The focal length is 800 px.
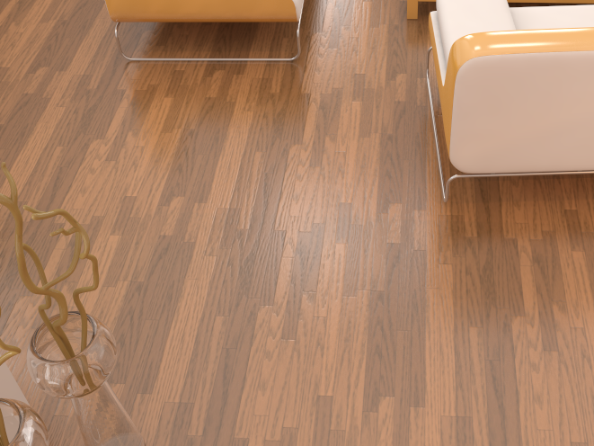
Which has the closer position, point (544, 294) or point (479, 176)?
point (544, 294)

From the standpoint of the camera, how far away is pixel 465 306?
252cm

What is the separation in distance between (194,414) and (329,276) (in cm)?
63

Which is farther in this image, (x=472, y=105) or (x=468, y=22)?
(x=468, y=22)

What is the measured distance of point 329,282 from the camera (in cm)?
263

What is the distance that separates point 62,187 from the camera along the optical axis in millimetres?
3057

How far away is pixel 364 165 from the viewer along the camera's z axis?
302cm

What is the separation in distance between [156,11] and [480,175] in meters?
1.60

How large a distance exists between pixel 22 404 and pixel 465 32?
193 centimetres

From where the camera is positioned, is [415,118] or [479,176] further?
[415,118]

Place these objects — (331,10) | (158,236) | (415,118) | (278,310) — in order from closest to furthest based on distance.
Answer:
1. (278,310)
2. (158,236)
3. (415,118)
4. (331,10)

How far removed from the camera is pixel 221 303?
8.55 ft

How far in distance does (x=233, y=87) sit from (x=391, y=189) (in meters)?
0.92

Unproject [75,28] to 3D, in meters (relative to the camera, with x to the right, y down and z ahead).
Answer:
(-1.05, -0.93, 3.85)

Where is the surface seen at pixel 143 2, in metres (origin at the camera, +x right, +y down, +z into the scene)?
(-0.65, -0.93, 3.38)

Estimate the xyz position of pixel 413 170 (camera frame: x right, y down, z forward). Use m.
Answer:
(0.44, -0.20, 2.98)

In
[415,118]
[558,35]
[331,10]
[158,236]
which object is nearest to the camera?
[558,35]

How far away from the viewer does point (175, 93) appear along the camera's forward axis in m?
3.43

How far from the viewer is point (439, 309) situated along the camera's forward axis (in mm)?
2517

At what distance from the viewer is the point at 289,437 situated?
2.25 m

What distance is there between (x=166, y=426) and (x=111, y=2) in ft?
6.24

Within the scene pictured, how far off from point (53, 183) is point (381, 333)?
1.41 meters

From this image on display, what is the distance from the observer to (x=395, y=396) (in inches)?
91.1
